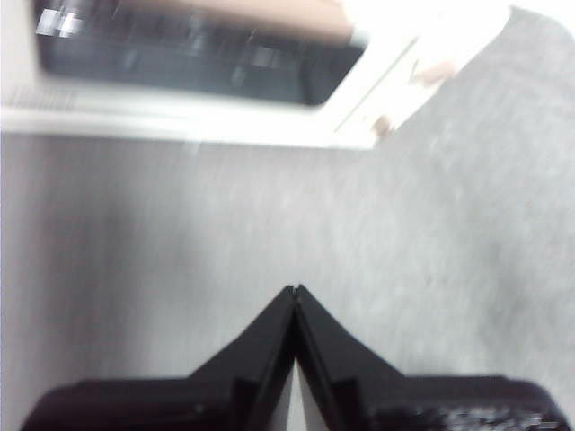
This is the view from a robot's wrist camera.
Is the point at (464, 330) more than 20 centimeters from where the picture was taken? Yes or no?
yes

Which one is closer to the lens, the point at (414, 153) or the point at (136, 145), in this image?
the point at (136, 145)

Tell me the distance between the camera and the point at (350, 119).
39.7 centimeters

Need depth of the point at (365, 81) from the camera.
34.3 centimeters

Between the point at (158, 194) and the point at (365, 81), how far is it?
20.6 centimeters

In this picture, how far from the camera is the point at (294, 233)?
41.0 centimeters

Can you estimate how far the point at (294, 233) is from the point at (464, 330)?
21.9 centimeters

Q: distance between the point at (414, 153) and the point at (136, 145)?
34.1 centimeters

